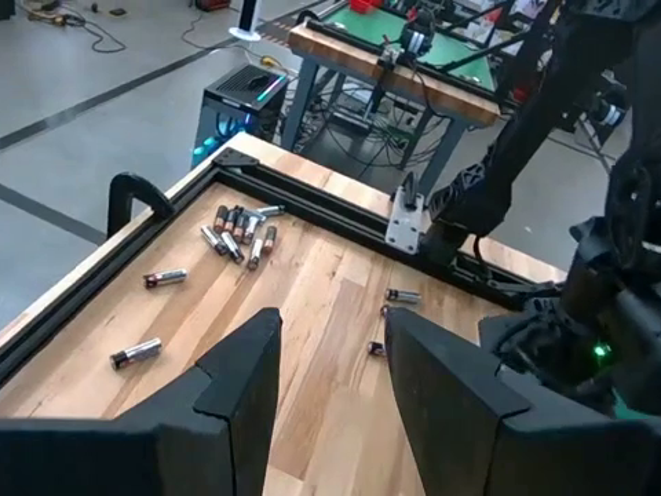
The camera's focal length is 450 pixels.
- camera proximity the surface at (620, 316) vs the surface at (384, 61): surface at (620, 316)
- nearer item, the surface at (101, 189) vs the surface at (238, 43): surface at (101, 189)
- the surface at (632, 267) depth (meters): 0.3
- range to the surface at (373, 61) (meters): 1.6
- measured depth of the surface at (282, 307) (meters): 0.5
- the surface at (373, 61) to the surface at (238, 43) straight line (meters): 2.8
